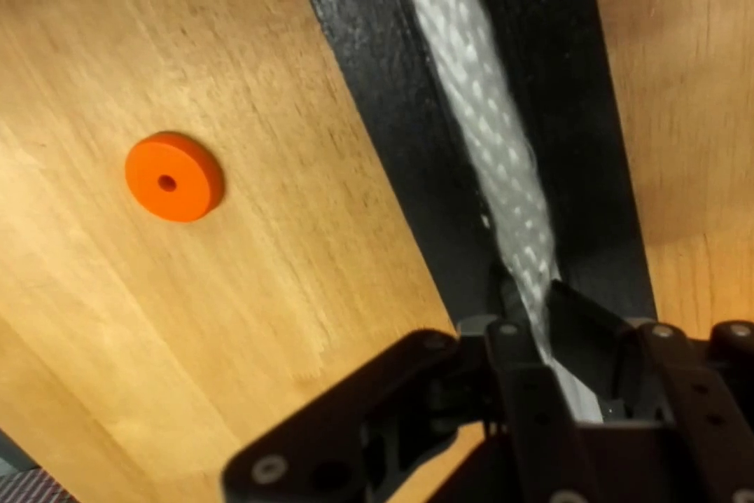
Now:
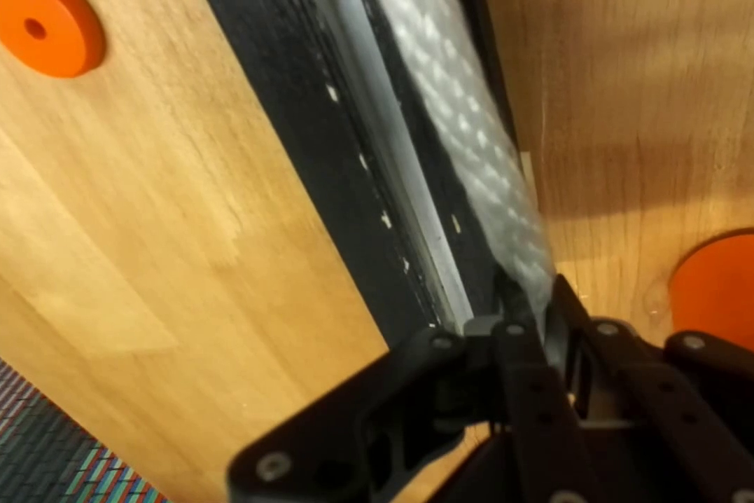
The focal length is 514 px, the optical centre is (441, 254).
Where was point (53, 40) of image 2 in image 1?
[181, 190]
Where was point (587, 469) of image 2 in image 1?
on the gripper
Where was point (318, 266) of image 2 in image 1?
hidden
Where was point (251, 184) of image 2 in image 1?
[343, 300]
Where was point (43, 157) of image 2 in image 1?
[146, 290]
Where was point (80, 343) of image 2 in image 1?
[150, 467]
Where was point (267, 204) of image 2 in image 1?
[356, 317]
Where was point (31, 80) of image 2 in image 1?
[148, 224]
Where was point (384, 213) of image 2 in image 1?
hidden
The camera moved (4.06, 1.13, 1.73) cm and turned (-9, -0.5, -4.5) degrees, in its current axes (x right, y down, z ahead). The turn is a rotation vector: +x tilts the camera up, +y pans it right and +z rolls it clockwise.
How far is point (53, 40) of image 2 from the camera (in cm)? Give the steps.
Same point in image 1: (181, 190)
Lens distortion: small
Without the rotation = (181, 190) rotated by (9, 0.5, 4.5) degrees = (187, 85)
Disparity in x = 187 - 53 = 134 px
Pixels from centre = 187 - 441 = -254 px
Depth = (focal length * move right - pixels from centre * move ahead) / disparity = (514 * 4.06 - (-254) * 1.73) / 134 = (2086.84 - (-439.42)) / 134 = 2526.26 / 134 = 18.9 cm
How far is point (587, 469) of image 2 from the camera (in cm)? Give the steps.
Same point in image 1: it moves with the camera, so can't triangulate
Depth ≈ 7.4 cm
